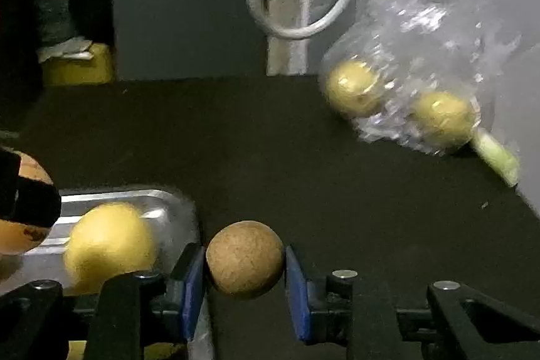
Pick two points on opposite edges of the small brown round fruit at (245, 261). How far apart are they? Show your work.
Actual span ≈ 2.4 cm
Edge pixels: (245, 221), (245, 298)
Apparent span = 298 − 221 = 77 px
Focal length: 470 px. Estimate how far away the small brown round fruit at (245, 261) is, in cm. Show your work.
Distance from the camera = focal length × actual span / apparent span = 470 × 2.4 / 77 = 14.6 cm
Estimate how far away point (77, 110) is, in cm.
50.2
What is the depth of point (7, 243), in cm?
18.5
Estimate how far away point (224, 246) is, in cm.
14.0
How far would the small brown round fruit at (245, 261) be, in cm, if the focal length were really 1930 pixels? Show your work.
Distance from the camera = focal length × actual span / apparent span = 1930 × 2.4 / 77 = 60.2 cm
